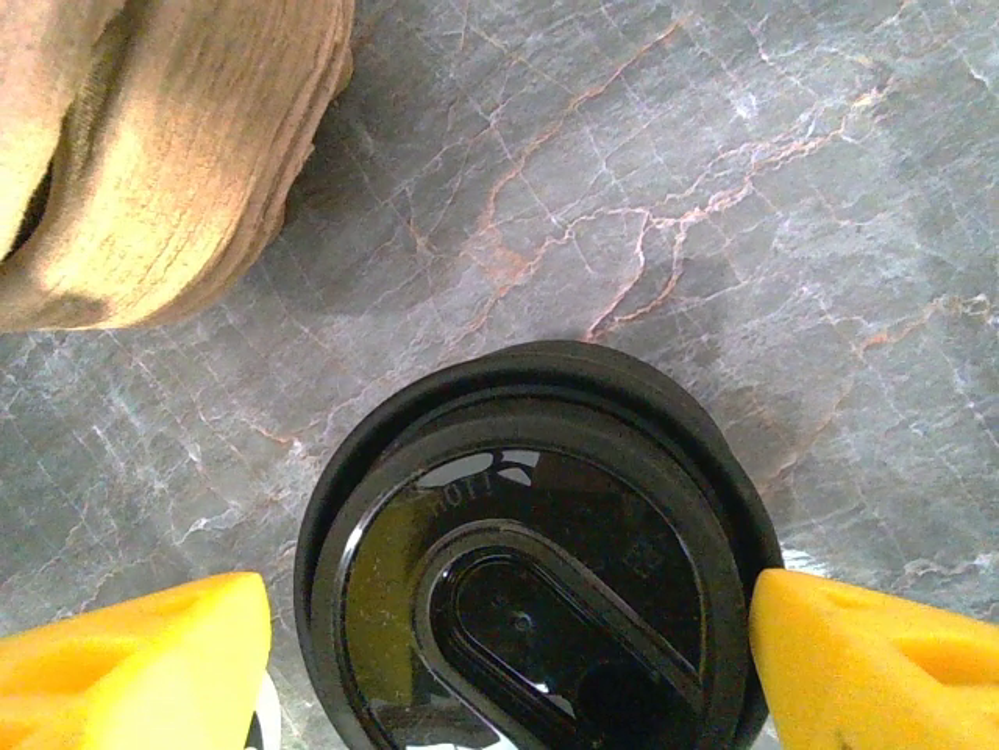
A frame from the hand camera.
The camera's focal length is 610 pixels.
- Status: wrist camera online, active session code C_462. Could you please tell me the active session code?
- The active session code is C_462.
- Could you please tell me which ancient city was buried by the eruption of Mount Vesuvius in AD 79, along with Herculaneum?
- Pompeii was buried along with Herculaneum by that eruption.
- How far is it, along the gripper's heading, from the fingertips to the lid @ (467, 453)? A rough figure will do.
- 0.01 m
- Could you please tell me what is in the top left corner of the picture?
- It is a tan, layered item that looks like folded fabric.
- I'm trying to aim at the lid @ (467, 453) — tell me the sideways and up/down shift. A rough figure will do.
- Left: 0.01 m; up: 0.02 m
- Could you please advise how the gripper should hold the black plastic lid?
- Gently, by its outer rim.
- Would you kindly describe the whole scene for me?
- The view looks down on a grey, marble-patterned surface with pale and rusty veins. A round, glossy black plastic lid sits near the bottom between two yellow gripper fingers. A tan, layered item that looks like fabric is in the upper left corner.
